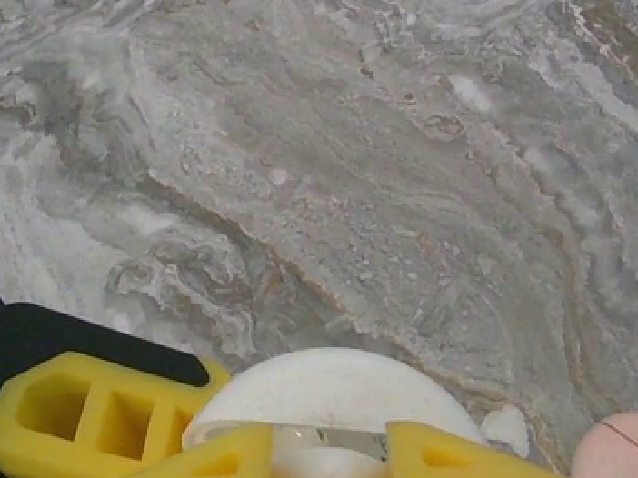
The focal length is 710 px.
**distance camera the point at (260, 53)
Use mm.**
~447 millimeters

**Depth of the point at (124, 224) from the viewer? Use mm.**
~412 millimeters

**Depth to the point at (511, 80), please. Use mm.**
~378 millimeters

